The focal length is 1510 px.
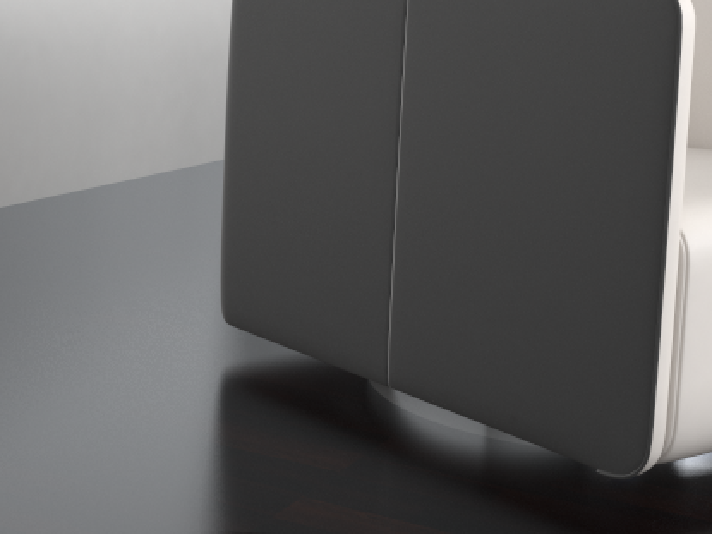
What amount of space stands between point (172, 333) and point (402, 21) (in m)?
0.78

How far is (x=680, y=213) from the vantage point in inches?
72.7

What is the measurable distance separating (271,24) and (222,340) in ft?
1.90

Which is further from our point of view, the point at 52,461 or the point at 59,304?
the point at 59,304

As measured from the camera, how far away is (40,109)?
3.76m

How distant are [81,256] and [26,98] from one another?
2.28ft

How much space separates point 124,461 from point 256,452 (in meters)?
0.18

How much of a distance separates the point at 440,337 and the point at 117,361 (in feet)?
1.94

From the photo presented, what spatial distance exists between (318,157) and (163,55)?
2.09 m

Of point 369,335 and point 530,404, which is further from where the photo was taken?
point 369,335

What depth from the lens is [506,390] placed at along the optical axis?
2.05m

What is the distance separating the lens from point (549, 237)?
6.42 ft

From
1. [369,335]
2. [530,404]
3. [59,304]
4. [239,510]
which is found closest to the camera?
[239,510]

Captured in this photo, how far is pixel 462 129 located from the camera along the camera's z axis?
6.73 ft

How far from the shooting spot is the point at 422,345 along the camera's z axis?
7.08 ft

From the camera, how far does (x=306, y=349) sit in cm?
236

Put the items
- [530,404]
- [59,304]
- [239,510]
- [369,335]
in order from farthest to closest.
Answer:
[59,304] → [369,335] → [530,404] → [239,510]

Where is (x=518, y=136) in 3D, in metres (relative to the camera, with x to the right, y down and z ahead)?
(0.21, -0.17, 1.97)

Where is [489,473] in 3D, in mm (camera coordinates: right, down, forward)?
(172, 267, 2058)

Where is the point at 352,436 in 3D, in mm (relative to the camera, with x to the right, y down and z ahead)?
(-7, 234, 2159)

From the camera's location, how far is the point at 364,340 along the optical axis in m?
2.25

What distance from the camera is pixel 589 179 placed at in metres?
1.90
